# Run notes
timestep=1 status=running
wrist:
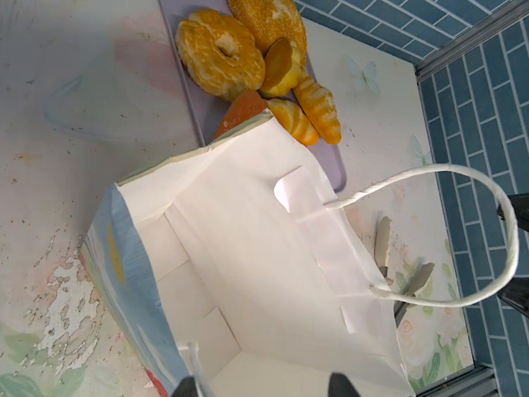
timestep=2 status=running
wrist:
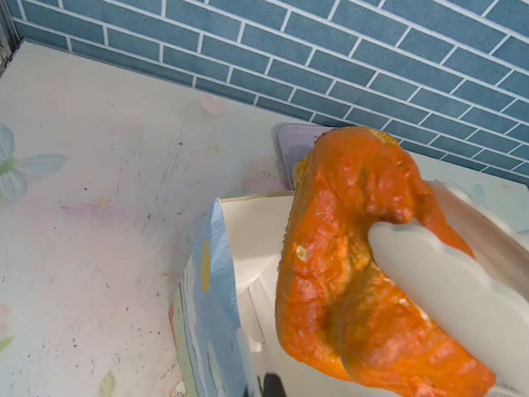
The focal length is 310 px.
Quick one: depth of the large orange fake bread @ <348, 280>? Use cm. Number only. 11.9
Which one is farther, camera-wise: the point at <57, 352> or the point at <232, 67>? point at <232, 67>
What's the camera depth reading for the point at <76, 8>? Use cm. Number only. 48.4
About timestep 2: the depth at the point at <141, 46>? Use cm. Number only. 52.7
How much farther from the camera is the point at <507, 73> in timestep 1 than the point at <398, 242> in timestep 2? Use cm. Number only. 62.3
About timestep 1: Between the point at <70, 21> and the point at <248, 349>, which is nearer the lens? point at <248, 349>
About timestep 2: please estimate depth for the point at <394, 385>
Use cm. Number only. 10.9
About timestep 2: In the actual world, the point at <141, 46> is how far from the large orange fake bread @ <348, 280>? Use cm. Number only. 54.1
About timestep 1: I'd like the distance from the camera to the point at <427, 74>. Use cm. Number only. 86.6
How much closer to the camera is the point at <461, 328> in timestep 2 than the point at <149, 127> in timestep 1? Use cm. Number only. 34.0
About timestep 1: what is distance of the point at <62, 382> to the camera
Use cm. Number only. 32.6
